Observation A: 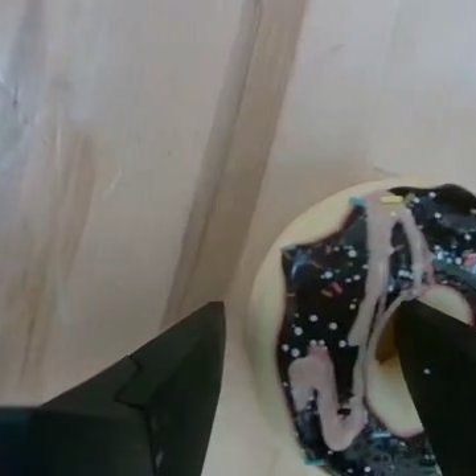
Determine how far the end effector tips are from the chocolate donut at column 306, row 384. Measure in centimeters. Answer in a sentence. That's about 2.1 centimetres.
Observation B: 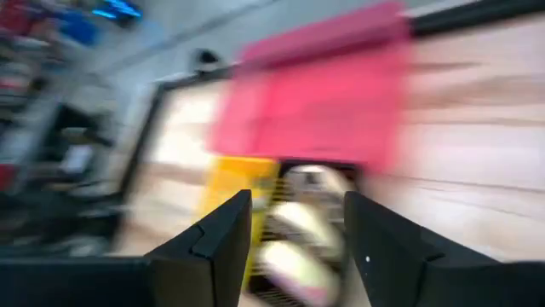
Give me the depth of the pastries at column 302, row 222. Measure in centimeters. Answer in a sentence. I'd estimate 26.7 centimetres.
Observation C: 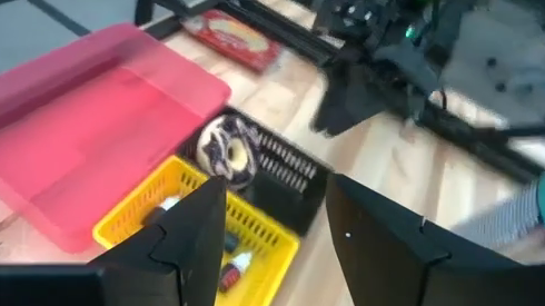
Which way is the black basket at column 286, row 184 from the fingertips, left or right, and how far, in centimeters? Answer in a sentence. It's 3.6 centimetres to the right.
